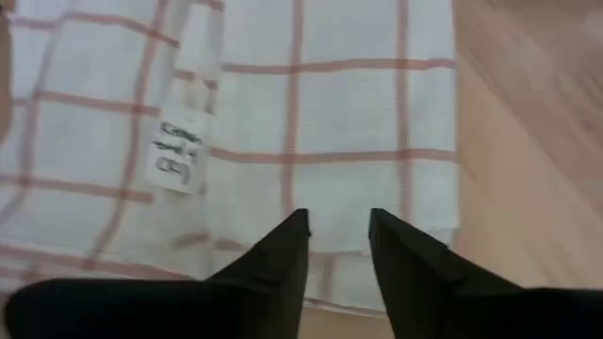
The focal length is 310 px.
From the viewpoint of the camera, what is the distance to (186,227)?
0.207 m

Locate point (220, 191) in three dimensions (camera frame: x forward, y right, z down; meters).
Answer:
(0.196, -0.054, 0.013)

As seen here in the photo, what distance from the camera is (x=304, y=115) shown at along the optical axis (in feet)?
0.647

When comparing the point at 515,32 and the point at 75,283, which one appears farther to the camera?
the point at 515,32

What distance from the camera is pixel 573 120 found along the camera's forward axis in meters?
0.196

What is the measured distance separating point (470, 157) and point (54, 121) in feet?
0.988

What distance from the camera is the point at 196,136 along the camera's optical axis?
0.211 m

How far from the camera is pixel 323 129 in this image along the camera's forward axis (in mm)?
193

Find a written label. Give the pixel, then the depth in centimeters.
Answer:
[176,154], 21.2 centimeters

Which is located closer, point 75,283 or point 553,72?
point 75,283

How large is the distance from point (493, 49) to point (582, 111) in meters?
0.069

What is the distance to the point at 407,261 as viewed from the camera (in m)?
0.072

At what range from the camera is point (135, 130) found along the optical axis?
22.2 centimetres

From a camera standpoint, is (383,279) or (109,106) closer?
(383,279)

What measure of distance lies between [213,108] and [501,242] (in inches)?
8.00

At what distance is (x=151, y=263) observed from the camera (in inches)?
8.04

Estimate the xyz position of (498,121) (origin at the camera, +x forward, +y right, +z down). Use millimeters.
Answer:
(200, 129, -34)

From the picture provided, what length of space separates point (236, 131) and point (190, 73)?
5.3 centimetres
